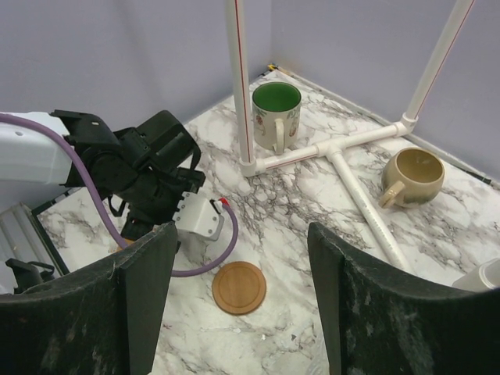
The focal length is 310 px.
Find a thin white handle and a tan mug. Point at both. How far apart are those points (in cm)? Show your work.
Thin white handle: pixel (280, 126), depth ≈ 60.8 cm
Tan mug: pixel (414, 172), depth ≈ 57.8 cm
Gap across the image ≈ 26.9 cm
Depth gap = 60.8 − 57.8 = 3.0 cm
Distance = √(gap across the image² + depth gap²) = √(26.9² + 3.0²) = 27.1 cm
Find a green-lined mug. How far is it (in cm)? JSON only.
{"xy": [276, 99], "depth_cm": 68.0}
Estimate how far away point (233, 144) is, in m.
0.715
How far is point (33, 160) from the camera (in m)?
0.280
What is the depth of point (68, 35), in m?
0.517
